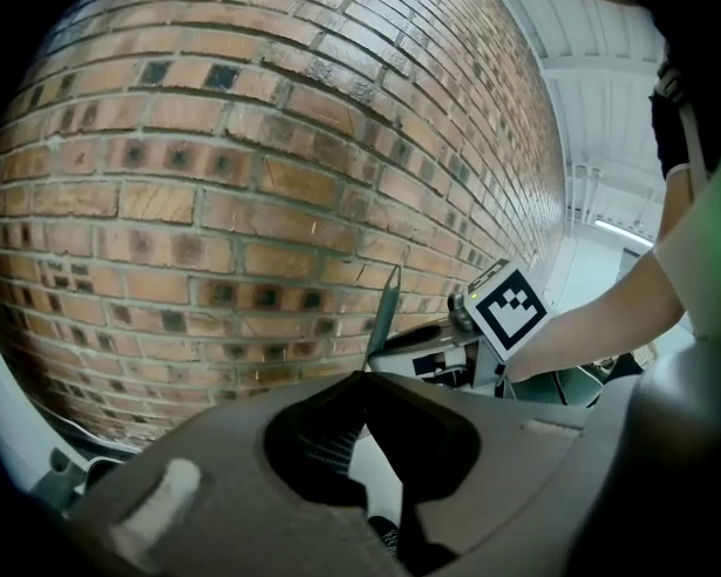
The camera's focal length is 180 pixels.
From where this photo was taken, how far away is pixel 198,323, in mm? 221
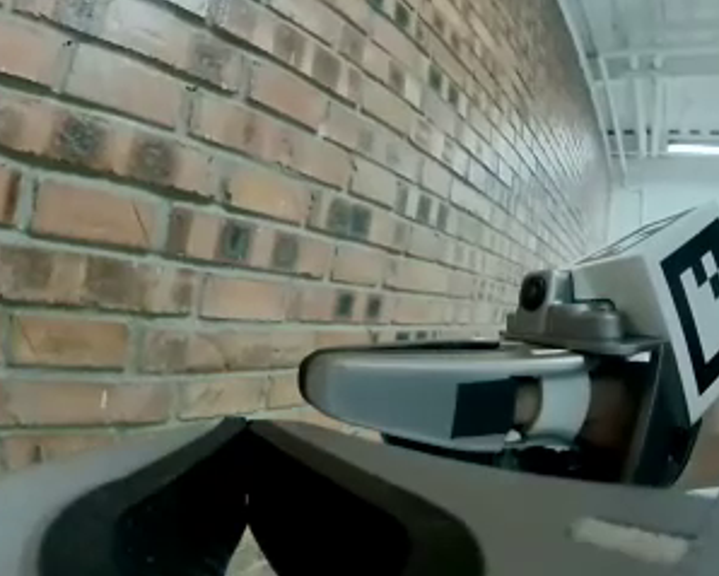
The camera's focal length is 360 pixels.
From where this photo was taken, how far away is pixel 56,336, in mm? 241
